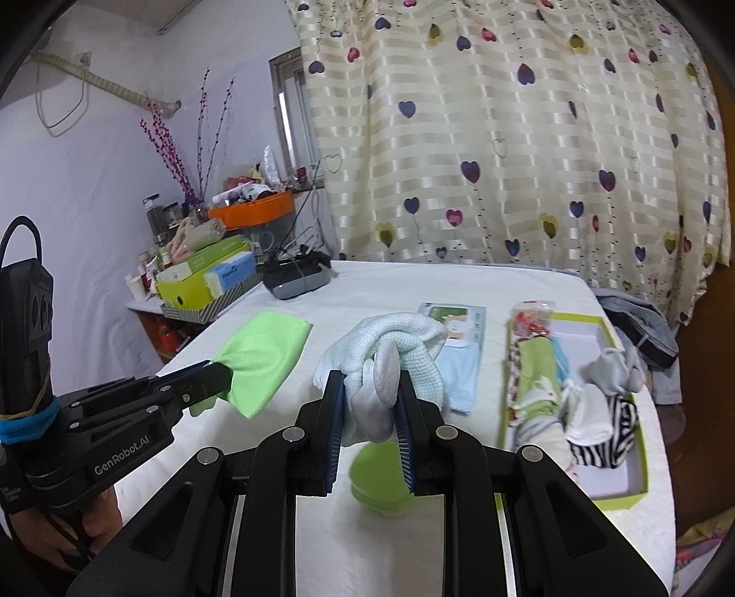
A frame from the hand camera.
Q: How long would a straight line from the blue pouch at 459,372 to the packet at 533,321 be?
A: 0.161 metres.
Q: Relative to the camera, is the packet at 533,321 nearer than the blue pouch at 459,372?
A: No.
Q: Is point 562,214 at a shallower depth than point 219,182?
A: Yes.
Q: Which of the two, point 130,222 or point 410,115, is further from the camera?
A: Point 130,222.
